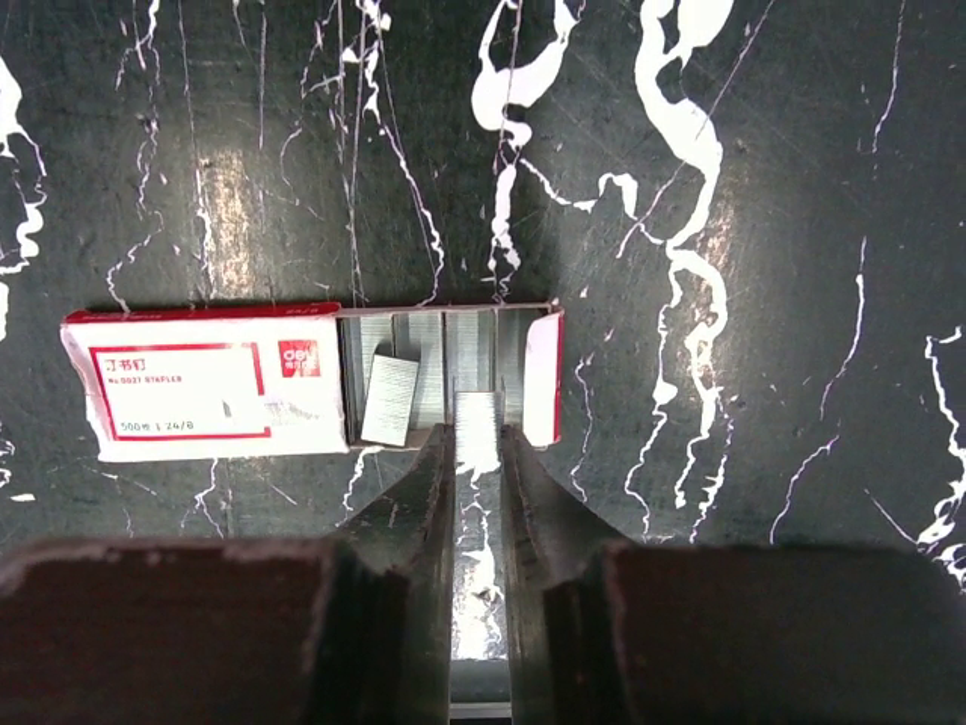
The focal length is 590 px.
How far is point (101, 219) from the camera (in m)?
0.147
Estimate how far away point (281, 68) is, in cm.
13.8
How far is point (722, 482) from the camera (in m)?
0.185
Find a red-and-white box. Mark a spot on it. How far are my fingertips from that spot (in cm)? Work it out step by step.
Where the fingertips would meet: pixel (481, 446), depth ~ 14.9 cm
Red-and-white box: pixel (230, 381), depth ~ 15.2 cm
Forward = object depth - fingertip depth = 15.2 - 14.9 = 0.3 cm
Right of the fingertips ~ -6.5 cm
Down from the fingertips ~ -1.6 cm
Distance = sqrt(forward**2 + right**2 + down**2) = sqrt(0.3**2 + (-6.5)**2 + (-1.6)**2) = 6.7 cm
